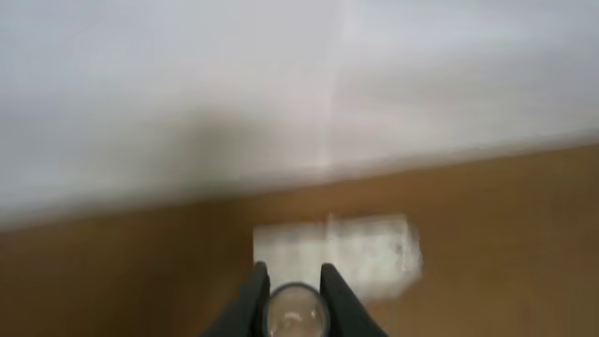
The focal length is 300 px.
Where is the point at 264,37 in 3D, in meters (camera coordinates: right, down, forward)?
(-0.029, -0.133, 0.305)

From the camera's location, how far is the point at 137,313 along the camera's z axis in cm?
37.2

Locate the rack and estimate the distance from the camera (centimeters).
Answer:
(338, 253), 33.8 centimeters

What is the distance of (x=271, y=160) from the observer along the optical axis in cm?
46.2

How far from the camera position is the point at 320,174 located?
499mm

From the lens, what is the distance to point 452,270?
412 mm

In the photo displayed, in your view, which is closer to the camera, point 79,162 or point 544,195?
point 79,162

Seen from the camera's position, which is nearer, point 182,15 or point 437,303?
point 182,15

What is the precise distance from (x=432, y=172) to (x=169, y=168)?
418 millimetres

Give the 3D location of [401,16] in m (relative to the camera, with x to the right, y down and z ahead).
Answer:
(0.112, -0.158, 0.311)

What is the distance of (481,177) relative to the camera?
503 millimetres

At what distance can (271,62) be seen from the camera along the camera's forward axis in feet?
1.08

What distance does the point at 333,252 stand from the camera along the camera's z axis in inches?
13.29

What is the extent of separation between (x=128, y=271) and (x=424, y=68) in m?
0.46

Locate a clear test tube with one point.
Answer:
[299, 316]

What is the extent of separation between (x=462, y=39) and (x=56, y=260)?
0.59 meters

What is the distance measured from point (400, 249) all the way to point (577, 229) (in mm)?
281

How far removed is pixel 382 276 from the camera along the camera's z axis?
1.332 ft

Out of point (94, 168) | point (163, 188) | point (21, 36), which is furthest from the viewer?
point (163, 188)
